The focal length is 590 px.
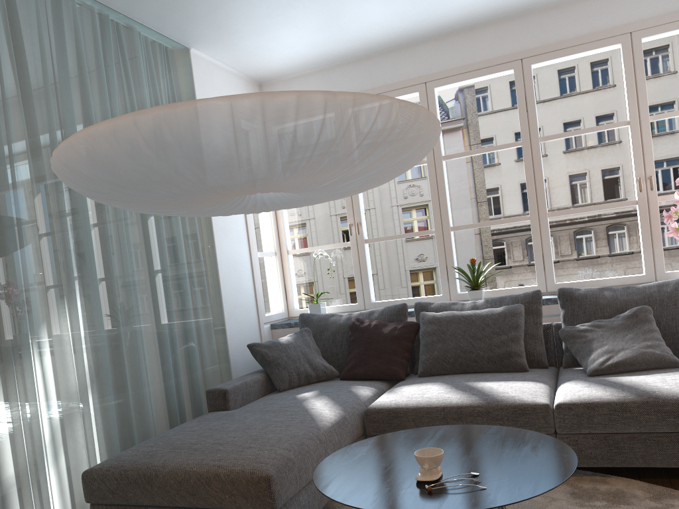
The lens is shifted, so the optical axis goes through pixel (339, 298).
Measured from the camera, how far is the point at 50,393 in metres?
2.71

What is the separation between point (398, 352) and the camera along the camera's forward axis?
3.72 meters

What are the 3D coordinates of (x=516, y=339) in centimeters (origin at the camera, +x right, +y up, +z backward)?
(104, -24, -347)

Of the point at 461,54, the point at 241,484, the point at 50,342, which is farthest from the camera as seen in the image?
the point at 461,54

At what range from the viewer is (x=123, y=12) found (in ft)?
11.1

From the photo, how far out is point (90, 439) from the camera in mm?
2895

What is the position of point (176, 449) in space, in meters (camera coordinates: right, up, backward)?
(-0.73, -0.68, -2.63)

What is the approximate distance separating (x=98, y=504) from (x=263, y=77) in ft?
11.4

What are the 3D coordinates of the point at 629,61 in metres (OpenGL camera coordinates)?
(1.91, 1.56, -3.86)

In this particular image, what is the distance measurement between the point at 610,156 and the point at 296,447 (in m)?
57.0

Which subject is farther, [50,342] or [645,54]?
[645,54]

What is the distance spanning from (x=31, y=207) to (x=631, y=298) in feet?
10.5

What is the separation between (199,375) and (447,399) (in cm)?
163

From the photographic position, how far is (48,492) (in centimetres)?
264

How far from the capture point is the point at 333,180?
2063mm

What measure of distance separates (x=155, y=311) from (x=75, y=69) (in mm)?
1353

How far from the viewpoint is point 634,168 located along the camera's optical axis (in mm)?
3893

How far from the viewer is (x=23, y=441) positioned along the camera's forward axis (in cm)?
256

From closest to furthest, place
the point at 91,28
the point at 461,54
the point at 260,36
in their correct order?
the point at 91,28 < the point at 260,36 < the point at 461,54

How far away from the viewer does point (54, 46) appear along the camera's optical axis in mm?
2925

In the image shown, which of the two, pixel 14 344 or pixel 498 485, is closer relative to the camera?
pixel 498 485

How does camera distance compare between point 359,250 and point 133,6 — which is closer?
point 133,6

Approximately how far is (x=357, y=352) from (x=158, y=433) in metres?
1.32
